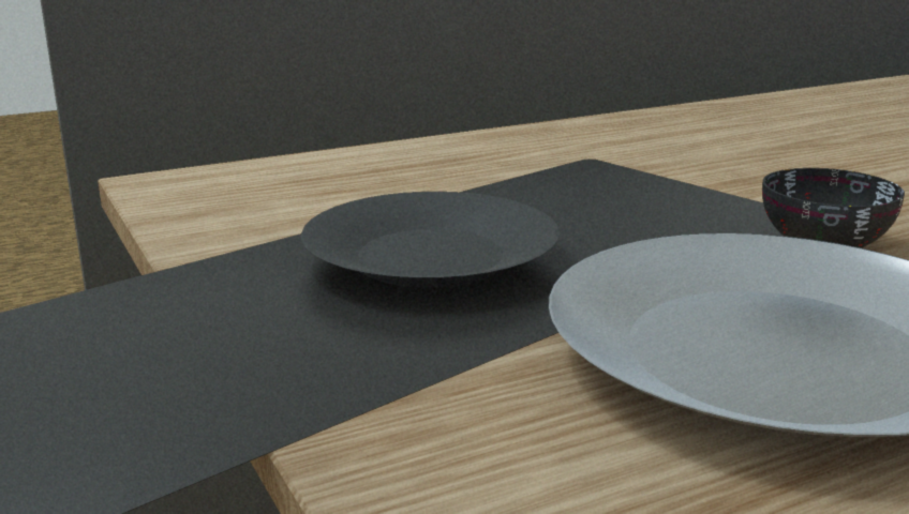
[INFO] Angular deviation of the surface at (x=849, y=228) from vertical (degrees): 18
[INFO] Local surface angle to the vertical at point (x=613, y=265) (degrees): 60
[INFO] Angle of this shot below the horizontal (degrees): 21
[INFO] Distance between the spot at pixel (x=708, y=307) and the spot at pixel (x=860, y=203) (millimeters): 209
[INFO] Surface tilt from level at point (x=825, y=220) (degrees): 80
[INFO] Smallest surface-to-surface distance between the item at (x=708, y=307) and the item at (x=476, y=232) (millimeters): 32
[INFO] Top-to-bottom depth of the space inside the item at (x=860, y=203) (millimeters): 42
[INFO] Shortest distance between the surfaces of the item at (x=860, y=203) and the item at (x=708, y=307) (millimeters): 17
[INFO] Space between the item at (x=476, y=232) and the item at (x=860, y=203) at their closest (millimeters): 156
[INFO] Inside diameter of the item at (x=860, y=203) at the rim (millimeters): 95
